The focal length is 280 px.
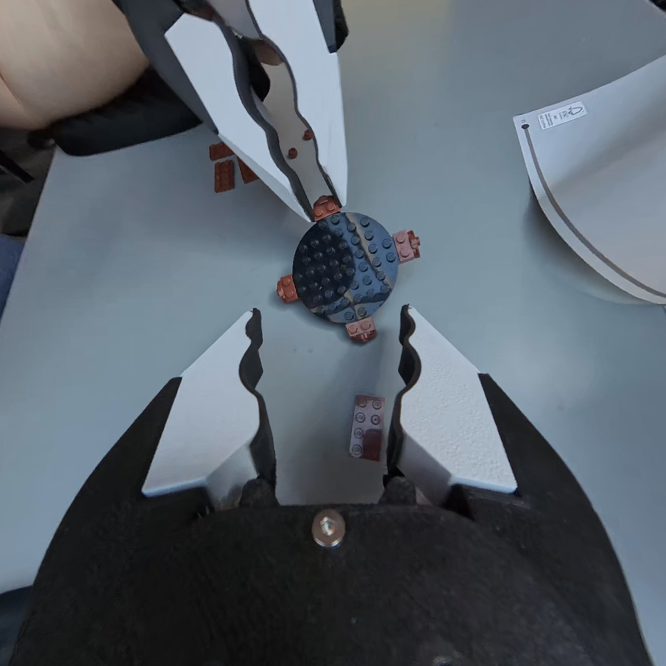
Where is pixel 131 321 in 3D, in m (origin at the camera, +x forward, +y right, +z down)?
(0.202, -0.145, -0.009)

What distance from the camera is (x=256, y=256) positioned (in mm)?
206

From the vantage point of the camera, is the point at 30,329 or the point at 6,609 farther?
the point at 30,329

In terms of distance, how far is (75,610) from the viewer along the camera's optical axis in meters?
0.04

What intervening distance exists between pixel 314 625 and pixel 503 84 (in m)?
0.34

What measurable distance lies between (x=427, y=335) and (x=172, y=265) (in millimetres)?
199

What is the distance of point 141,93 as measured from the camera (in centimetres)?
27.4

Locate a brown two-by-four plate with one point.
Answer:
(367,427)

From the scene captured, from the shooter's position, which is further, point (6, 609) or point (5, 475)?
point (5, 475)

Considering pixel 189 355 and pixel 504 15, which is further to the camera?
pixel 504 15

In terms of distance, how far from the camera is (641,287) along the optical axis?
14.4 centimetres

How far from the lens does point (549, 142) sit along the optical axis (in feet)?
0.65

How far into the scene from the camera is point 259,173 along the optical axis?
0.15m

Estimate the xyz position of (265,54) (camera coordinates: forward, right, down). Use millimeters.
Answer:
(168, -41, -168)

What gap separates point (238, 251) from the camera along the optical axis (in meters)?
0.21

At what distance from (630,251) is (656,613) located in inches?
6.08

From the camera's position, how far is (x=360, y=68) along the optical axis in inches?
10.58

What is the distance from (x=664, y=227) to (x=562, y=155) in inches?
3.69
